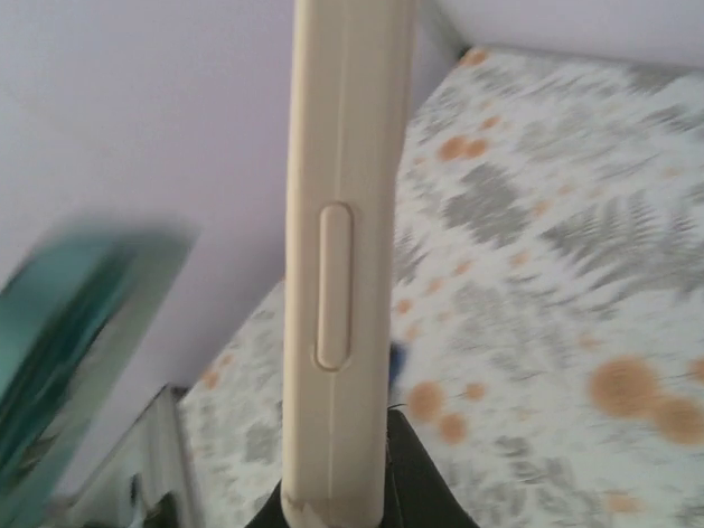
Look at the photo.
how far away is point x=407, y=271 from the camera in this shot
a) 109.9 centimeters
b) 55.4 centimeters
b

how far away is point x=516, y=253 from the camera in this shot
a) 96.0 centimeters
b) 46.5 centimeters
b

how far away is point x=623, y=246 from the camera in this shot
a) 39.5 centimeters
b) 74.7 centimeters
a

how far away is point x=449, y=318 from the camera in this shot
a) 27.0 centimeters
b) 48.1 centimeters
b

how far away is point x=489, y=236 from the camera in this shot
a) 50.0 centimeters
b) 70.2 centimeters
a

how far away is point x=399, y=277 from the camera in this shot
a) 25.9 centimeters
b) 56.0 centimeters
b

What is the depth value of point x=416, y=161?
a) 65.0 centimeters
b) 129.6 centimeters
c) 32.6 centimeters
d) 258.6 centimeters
a

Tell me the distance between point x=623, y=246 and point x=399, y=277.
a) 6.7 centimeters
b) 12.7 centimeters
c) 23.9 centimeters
c

